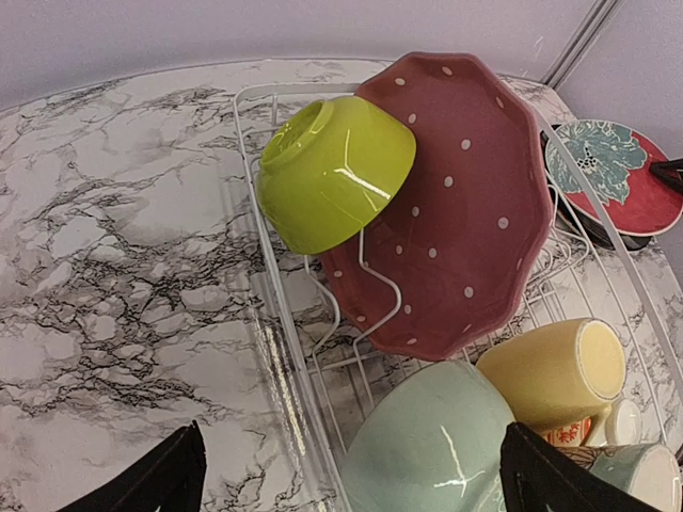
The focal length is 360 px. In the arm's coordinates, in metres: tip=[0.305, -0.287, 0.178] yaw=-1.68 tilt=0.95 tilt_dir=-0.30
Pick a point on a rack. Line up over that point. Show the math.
Rack: at (345, 376)
Where the gripper would land: (294, 444)
Error right in the picture ≈ 0.038 m
Error up in the picture ≈ 0.054 m
Picture right, in the arm's axes = (cos(yaw), sin(yaw)) = (cos(-1.68), sin(-1.68)) = (-0.109, -0.994)
Picture up, in the arm's axes = (-sin(yaw), cos(yaw)) = (0.994, -0.109)
Move = error right × picture right + error up × picture up = 0.038 × (-0.109, -0.994) + 0.054 × (0.994, -0.109) = (0.050, -0.044) m
New position = tip + move = (0.305, -0.287) + (0.050, -0.044) = (0.355, -0.331) m
Distance to move = √(0.050² + (-0.044)²) = 0.067 m
Already lined up (within 0.02 m)? 0.067 ≥ 0.02, so no
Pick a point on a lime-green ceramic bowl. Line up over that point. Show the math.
Lime-green ceramic bowl: at (337, 162)
Where the gripper would land: (294, 444)
Error right in the picture ≈ 0.004 m
Error up in the picture ≈ 0.140 m
Picture right, in the arm's axes = (cos(yaw), sin(yaw)) = (cos(-1.68), sin(-1.68)) = (-0.109, -0.994)
Picture up, in the arm's axes = (-sin(yaw), cos(yaw)) = (0.994, -0.109)
Move = error right × picture right + error up × picture up = 0.004 × (-0.109, -0.994) + 0.140 × (0.994, -0.109) = (0.139, -0.019) m
New position = tip + move = (0.305, -0.287) + (0.139, -0.019) = (0.444, -0.306) m
Distance to move = √(0.139² + (-0.019)²) = 0.140 m
Already lined up (within 0.02 m)? 0.140 ≥ 0.02, so no
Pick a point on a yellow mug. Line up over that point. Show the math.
Yellow mug: at (558, 373)
Where the gripper would land: (294, 444)
Error right in the picture ≈ 0.148 m
Error up in the picture ≈ 0.030 m
Picture right, in the arm's axes = (cos(yaw), sin(yaw)) = (cos(-1.68), sin(-1.68)) = (-0.109, -0.994)
Picture up, in the arm's axes = (-sin(yaw), cos(yaw)) = (0.994, -0.109)
Move = error right × picture right + error up × picture up = 0.148 × (-0.109, -0.994) + 0.030 × (0.994, -0.109) = (0.014, -0.150) m
New position = tip + move = (0.305, -0.287) + (0.014, -0.150) = (0.319, -0.437) m
Distance to move = √(0.014² + (-0.150)²) = 0.151 m
Already lined up (within 0.02 m)? 0.151 ≥ 0.02, so no
